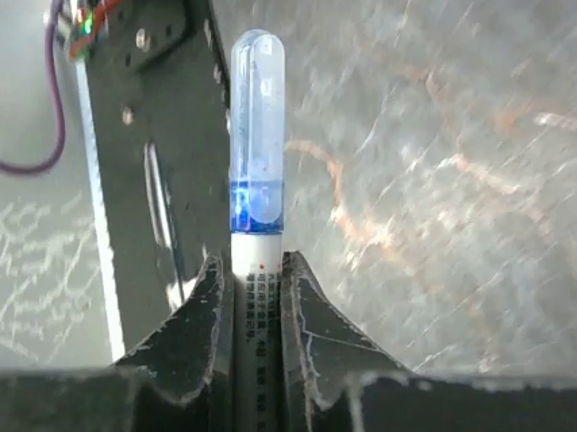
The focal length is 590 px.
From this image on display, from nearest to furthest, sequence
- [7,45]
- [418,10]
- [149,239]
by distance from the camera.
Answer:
1. [418,10]
2. [149,239]
3. [7,45]

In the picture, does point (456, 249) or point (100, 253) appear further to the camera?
point (100, 253)

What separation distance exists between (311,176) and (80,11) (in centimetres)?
25.8

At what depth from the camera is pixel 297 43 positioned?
33.5 cm

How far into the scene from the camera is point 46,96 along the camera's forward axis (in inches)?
18.21

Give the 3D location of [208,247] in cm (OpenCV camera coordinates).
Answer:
(-4.7, 1.9, 34.5)

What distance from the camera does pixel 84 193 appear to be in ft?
1.358

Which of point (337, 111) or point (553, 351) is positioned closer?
point (553, 351)

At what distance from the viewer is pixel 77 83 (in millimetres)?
442

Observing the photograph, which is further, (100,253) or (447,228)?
(100,253)

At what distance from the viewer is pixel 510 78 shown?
26.5cm

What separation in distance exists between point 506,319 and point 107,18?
34.3 cm

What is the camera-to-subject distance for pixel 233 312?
0.106 metres

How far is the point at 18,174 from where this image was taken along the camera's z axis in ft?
1.483

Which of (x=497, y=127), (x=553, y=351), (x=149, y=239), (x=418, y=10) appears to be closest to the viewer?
(x=553, y=351)

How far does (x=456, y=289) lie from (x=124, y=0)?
308mm

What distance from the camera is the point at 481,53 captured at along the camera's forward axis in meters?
0.274

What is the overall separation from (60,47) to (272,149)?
1.338ft

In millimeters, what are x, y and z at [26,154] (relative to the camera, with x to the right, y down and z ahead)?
(-213, -50, 464)

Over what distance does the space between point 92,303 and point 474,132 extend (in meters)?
0.266

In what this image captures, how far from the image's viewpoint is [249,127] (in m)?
0.121

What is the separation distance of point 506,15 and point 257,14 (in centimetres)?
15.1

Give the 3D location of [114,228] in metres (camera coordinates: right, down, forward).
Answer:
(-0.117, 0.008, 0.389)
